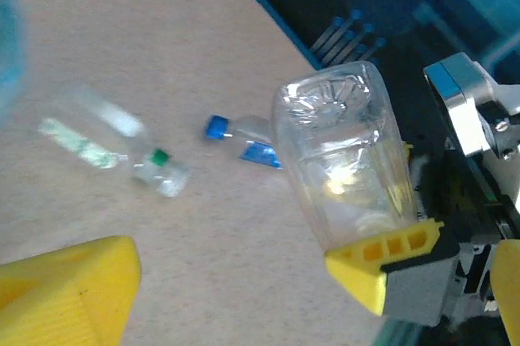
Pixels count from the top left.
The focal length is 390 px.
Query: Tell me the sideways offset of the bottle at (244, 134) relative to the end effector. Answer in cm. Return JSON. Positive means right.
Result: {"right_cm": -9.4}
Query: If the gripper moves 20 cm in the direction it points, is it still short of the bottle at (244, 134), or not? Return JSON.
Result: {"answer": true}
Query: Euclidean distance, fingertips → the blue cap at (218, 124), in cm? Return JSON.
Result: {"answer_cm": 44.1}
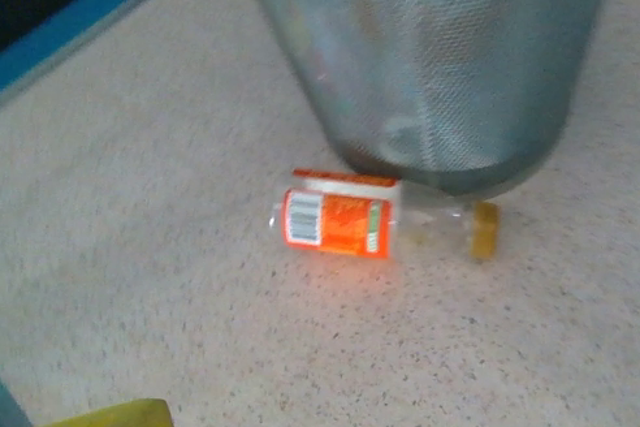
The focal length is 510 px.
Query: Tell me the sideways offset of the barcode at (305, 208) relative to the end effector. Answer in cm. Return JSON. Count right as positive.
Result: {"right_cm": -6.5}
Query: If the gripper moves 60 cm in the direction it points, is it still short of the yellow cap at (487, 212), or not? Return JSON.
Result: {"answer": false}
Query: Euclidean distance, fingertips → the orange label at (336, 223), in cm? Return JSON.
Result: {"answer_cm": 26.0}
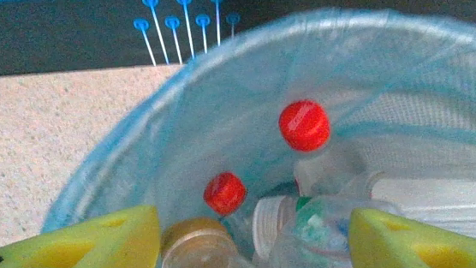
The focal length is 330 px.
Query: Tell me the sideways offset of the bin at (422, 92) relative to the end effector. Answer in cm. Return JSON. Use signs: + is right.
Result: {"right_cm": 9.2}
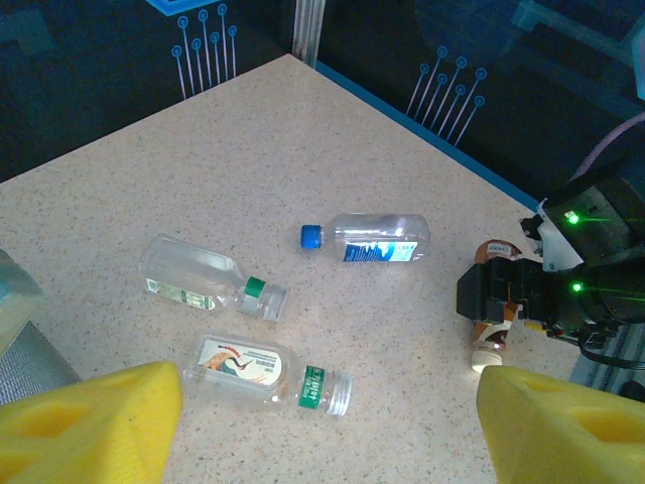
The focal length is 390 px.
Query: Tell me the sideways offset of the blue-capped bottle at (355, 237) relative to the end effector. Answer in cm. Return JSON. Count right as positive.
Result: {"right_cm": 3.2}
